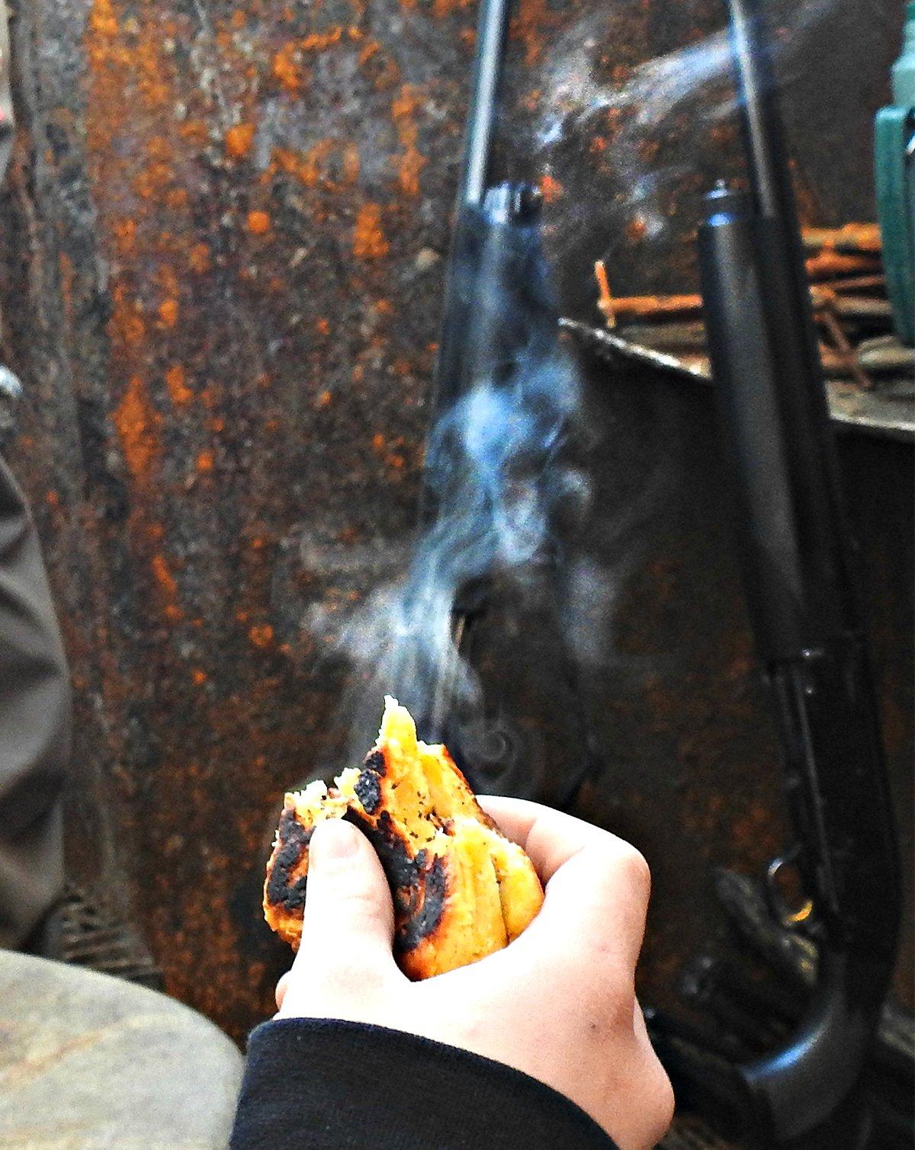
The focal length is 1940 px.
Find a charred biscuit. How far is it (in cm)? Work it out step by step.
Position in the image: (413, 852)
Edge pixels: (307, 786), (524, 926)
Apparent size = sqrt((524 - 307)^2 + (926 - 786)^2) = 258 px
True size: about 7.5 cm
Depth = focal length * true size / apparent size = 1940 * 7.5 / 258 = 56.4 cm
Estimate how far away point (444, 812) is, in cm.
57.9
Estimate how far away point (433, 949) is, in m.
0.535
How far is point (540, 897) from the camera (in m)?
0.566
